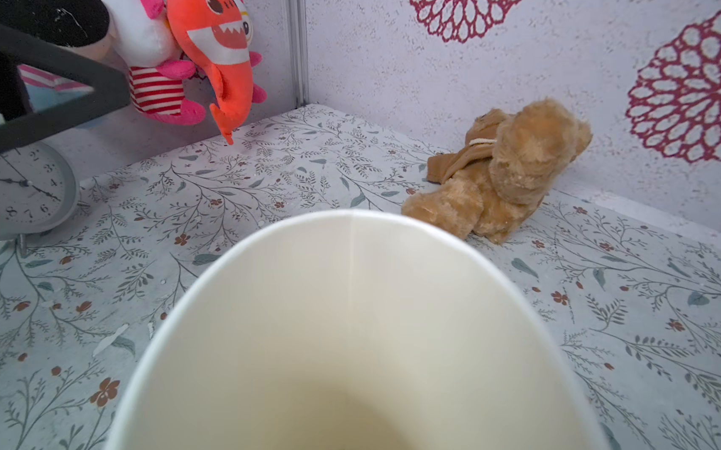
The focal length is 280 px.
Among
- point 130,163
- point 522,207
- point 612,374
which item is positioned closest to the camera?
point 612,374

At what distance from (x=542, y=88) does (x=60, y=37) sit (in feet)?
2.211

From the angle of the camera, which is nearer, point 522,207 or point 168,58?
point 522,207

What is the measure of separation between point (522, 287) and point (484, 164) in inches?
5.75

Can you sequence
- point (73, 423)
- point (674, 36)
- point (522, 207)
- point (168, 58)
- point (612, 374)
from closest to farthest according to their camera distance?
1. point (73, 423)
2. point (612, 374)
3. point (522, 207)
4. point (674, 36)
5. point (168, 58)

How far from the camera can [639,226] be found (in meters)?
0.419

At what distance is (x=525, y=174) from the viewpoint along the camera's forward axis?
253mm

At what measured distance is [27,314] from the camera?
0.268 meters

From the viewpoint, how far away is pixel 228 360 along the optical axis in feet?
0.251

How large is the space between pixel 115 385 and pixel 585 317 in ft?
1.438

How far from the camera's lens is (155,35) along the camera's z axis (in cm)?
40.1

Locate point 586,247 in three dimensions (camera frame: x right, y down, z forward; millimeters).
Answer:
(297, 28, 378)

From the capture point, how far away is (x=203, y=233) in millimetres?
360

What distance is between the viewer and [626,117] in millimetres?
421

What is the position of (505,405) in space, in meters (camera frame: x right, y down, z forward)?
(0.036, 0.041, 0.071)

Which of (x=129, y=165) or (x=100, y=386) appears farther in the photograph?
(x=129, y=165)

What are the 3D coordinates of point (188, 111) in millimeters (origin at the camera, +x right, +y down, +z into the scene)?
(-300, -184, 485)

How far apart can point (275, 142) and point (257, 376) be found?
0.532 meters

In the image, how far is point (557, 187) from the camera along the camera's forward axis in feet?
1.672

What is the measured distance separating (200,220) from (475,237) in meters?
0.369

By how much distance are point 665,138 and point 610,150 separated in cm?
5.8

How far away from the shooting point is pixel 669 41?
365 mm

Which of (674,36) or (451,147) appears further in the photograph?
(451,147)
